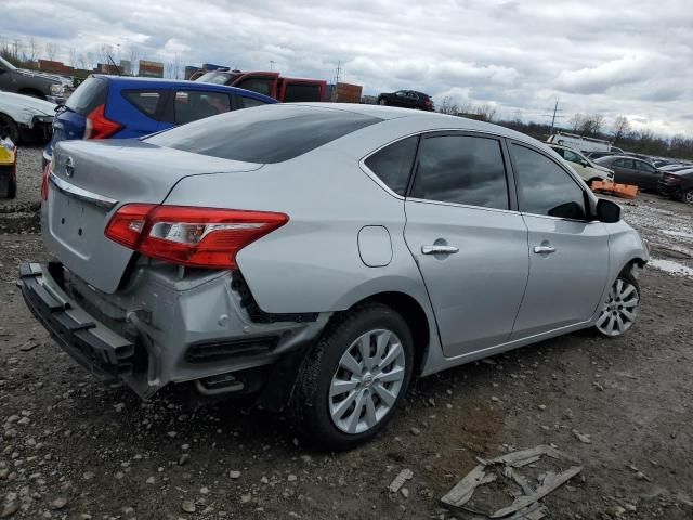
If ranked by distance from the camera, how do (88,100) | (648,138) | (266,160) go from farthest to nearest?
(648,138) > (88,100) > (266,160)

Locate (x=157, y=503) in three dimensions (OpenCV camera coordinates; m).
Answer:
(-0.77, 0.99, 2.42)

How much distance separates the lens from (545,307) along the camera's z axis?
3.86 metres

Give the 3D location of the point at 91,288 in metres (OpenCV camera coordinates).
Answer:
(-1.12, 0.13, 2.61)

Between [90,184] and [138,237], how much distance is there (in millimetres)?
491

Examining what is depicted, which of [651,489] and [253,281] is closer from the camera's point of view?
[253,281]

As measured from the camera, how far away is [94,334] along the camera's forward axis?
2.43 m

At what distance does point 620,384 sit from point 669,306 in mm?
2713

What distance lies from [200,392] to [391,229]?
1.12 metres

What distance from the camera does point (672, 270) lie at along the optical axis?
27.8ft

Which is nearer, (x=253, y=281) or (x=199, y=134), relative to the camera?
(x=253, y=281)

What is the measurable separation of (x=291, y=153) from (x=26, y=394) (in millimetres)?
1905

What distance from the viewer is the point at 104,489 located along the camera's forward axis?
8.09ft

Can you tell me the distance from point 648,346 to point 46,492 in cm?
463

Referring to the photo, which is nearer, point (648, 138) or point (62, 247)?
point (62, 247)

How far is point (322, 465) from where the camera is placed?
2.80 meters

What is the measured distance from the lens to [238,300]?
2.29m

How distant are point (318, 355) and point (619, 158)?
24.4 meters

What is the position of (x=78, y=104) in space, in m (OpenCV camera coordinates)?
(-3.03, -1.76, 6.70)

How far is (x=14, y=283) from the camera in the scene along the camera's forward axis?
462cm

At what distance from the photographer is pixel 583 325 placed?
446cm

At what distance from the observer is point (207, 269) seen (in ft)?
7.36

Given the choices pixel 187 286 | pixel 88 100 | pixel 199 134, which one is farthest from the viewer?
pixel 88 100
